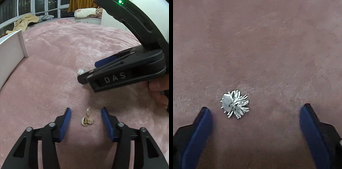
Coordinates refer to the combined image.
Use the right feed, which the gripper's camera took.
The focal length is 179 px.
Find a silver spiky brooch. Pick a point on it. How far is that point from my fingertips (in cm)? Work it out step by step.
Where the fingertips would meet: pixel (258, 111), depth ≈ 12.9 cm
Silver spiky brooch: pixel (235, 104), depth ≈ 12.0 cm
Forward = object depth - fingertip depth = 12.0 - 12.9 = -0.9 cm
Right of the fingertips ≈ -1.6 cm
Down from the fingertips ≈ -0.8 cm
Distance = √(forward² + right² + down²) = √((-0.9)² + (-1.6)² + (-0.8)²) = 2.0 cm
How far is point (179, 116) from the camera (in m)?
0.121
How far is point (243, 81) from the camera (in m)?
0.127
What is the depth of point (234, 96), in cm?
12.3
